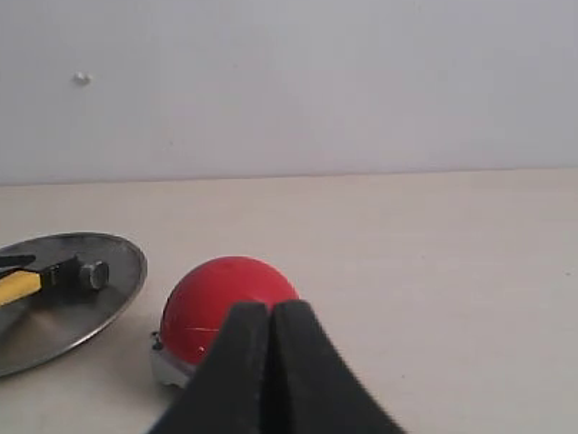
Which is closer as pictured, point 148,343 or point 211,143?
point 148,343

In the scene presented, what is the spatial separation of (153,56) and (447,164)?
0.33 m

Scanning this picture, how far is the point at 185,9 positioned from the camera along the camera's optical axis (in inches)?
27.80

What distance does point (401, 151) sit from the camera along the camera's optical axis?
2.383 ft

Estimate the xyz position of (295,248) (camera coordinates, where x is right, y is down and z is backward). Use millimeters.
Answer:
(6, 28, -627)

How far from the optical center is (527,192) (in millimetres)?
657

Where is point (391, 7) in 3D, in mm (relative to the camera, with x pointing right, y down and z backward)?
(96, -195, -651)

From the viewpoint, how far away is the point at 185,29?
718mm

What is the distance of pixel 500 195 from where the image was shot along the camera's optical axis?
2.163ft

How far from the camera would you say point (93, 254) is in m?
0.64

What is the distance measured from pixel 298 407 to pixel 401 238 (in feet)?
1.76

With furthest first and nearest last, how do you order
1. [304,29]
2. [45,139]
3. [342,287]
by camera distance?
1. [45,139]
2. [304,29]
3. [342,287]

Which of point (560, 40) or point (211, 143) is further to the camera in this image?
point (211, 143)

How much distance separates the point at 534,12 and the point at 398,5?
11.9cm

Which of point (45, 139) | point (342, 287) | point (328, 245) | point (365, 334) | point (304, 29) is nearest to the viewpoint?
point (365, 334)

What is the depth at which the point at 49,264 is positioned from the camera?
25.22 inches

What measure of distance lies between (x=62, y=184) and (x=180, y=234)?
0.25 metres

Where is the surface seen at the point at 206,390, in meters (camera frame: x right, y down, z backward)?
(-0.010, 0.021, -0.089)

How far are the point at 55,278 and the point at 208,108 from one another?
0.873 feet

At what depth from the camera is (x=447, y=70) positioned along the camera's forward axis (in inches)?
26.39

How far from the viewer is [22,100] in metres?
0.82

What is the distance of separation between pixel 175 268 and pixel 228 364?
53.9cm

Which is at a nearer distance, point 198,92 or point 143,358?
point 143,358
